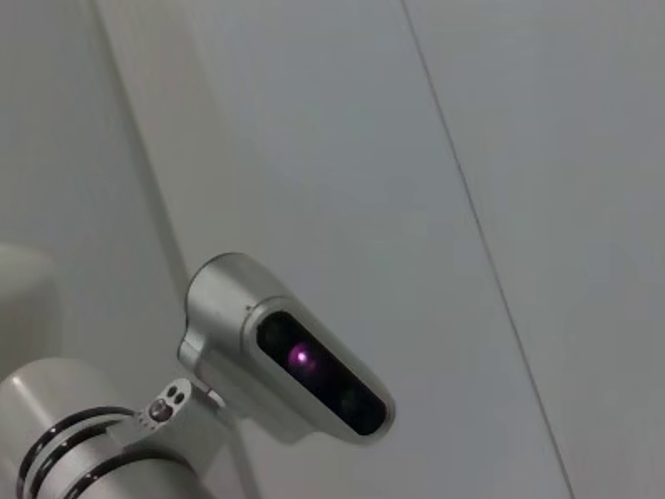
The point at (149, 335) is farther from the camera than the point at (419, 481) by 553 millimetres.
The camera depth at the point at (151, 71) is 1254 millimetres.
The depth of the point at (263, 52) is 933 millimetres.
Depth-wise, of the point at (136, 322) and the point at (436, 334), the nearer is the point at (436, 334).
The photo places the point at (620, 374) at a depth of 605 millimetres.
